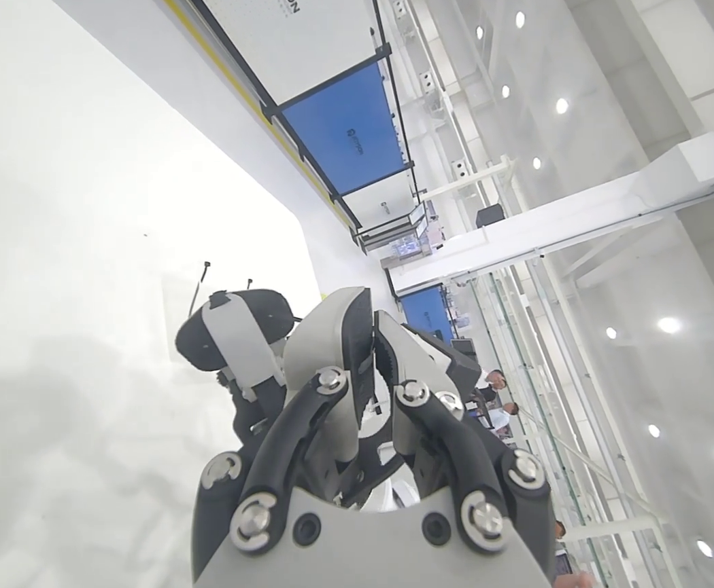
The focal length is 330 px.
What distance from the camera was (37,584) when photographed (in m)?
0.158

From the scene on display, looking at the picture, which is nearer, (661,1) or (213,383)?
(213,383)

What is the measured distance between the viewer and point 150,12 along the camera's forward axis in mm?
1405

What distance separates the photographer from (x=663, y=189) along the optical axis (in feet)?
8.512

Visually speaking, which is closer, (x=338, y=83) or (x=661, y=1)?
(x=338, y=83)

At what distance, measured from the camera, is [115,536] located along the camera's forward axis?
20.2 centimetres

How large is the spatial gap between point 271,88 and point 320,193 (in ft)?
3.244

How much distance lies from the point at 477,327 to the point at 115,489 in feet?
19.206

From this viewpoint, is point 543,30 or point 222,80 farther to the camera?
point 543,30

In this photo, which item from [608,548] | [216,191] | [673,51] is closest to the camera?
[216,191]

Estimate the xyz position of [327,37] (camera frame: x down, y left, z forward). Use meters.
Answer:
(-1.515, 0.171, 1.901)

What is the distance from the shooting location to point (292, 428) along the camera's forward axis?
76 millimetres

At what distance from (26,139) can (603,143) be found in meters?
4.679

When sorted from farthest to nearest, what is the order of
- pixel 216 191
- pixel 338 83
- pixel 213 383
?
pixel 338 83 > pixel 216 191 > pixel 213 383

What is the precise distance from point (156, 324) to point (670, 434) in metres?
5.303

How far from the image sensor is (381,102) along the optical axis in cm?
237.9

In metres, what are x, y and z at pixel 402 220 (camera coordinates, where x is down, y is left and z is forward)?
(-0.918, -0.578, 3.860)

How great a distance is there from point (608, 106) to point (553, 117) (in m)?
0.871

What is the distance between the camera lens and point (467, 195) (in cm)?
525.4

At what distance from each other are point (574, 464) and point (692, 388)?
2540mm

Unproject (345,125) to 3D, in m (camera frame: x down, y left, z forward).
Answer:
(-1.336, 0.088, 2.511)

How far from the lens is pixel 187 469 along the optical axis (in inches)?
10.56

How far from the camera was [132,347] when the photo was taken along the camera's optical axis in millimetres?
265
